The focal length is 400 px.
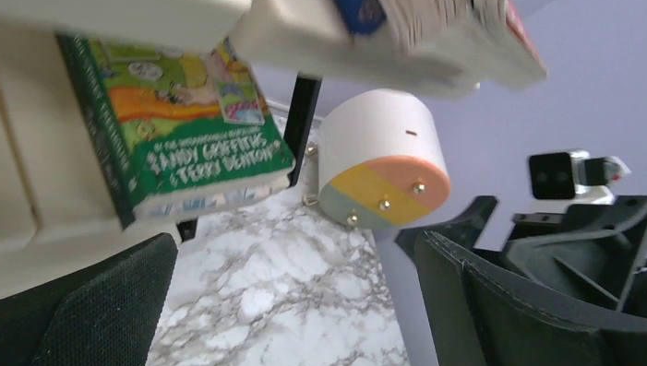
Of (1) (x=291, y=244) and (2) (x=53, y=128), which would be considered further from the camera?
(1) (x=291, y=244)

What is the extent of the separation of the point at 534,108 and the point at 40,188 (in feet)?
2.703

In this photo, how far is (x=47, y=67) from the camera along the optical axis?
0.868ft

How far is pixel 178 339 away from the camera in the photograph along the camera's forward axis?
494 millimetres

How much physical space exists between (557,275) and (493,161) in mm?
646

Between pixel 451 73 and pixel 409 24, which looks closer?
pixel 409 24

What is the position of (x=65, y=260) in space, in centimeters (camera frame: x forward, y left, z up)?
(41.0, 27.3, -8.2)

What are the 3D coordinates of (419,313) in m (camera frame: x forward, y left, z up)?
(0.887, -0.213, -0.292)

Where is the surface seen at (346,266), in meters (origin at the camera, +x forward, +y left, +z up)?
(0.816, -0.047, -0.172)

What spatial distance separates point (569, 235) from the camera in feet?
0.797

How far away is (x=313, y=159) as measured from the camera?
2.876ft

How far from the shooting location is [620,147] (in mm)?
699

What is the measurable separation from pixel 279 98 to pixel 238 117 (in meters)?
0.549

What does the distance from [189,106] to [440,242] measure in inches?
8.50

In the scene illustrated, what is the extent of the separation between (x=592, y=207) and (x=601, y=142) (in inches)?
20.55

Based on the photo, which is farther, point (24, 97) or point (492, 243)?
point (492, 243)

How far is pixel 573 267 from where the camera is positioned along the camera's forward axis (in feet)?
0.779

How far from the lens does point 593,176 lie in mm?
329

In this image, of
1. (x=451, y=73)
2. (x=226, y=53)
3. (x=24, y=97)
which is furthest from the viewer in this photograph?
(x=226, y=53)

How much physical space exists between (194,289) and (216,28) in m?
0.495

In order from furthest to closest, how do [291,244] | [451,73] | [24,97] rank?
[291,244], [24,97], [451,73]

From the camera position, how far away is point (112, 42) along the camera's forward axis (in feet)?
0.845

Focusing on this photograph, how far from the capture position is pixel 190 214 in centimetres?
28.4
